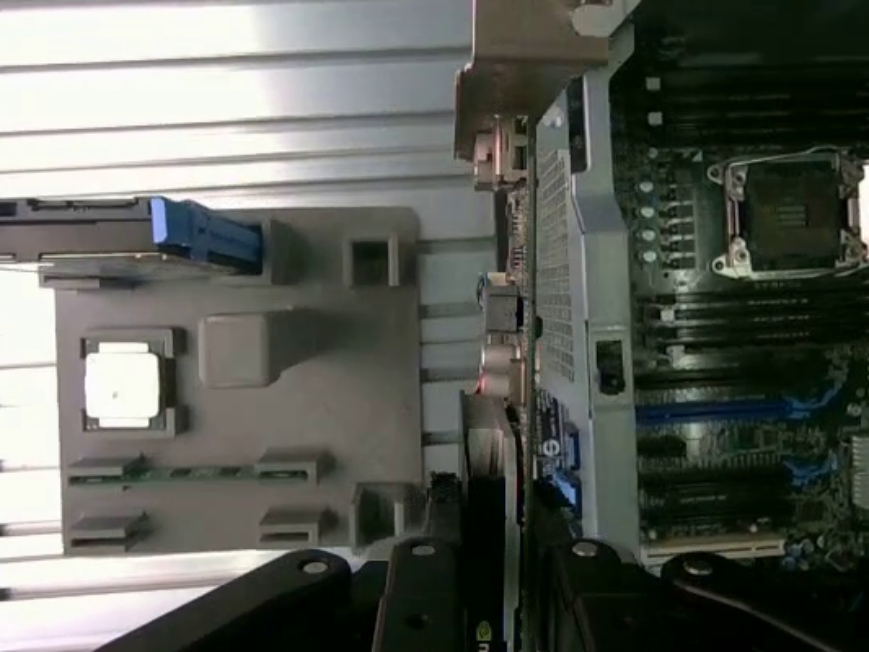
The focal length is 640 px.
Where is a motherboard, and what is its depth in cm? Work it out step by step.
Position in the image: (799, 201)
Opposite edges: (798, 69), (798, 568)
Size in the image = 568 - 69 = 499 px
Real size: about 30.3 cm
Distance = focal length * real size / size in the image = 640 * 30.3 / 499 = 38.9 cm
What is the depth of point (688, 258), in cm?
38.4
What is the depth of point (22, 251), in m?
0.239
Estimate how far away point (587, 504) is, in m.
0.244
